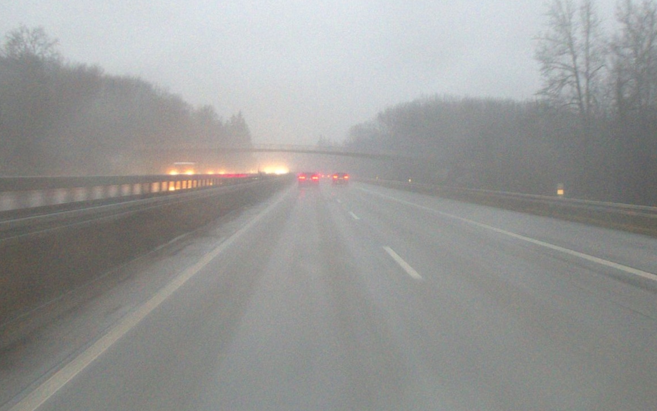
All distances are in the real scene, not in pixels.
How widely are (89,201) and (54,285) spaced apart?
6.82 m

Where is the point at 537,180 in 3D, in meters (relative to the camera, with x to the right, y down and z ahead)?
(8.44, -0.96, 36.98)

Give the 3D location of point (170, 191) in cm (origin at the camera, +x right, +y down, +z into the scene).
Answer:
(-455, -40, 2648)

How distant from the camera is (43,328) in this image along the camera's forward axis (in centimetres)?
892

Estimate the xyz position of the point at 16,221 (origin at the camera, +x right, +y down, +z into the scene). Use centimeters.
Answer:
(-447, 21, 1327)

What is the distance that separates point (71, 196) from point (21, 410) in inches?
409

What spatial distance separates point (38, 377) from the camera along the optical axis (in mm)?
6766

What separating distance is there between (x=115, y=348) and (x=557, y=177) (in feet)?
101

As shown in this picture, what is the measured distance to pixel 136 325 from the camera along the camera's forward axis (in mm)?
9068

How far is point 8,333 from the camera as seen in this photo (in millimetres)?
8338

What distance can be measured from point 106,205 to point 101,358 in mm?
11165

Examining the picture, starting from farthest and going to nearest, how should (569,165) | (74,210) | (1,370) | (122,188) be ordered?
(569,165) > (122,188) > (74,210) > (1,370)

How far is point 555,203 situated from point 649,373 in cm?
3029

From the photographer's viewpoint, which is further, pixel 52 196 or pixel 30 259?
pixel 52 196

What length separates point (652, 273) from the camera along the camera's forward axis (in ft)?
48.3

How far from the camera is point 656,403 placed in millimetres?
6278

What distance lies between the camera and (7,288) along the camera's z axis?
27.9ft

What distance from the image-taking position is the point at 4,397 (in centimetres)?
625

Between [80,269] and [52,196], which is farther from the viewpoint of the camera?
[52,196]

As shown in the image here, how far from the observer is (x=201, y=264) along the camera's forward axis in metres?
15.2

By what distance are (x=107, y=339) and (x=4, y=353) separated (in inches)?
34.4

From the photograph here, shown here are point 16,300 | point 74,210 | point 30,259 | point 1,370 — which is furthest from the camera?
point 74,210

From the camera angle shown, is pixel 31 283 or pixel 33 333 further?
pixel 31 283
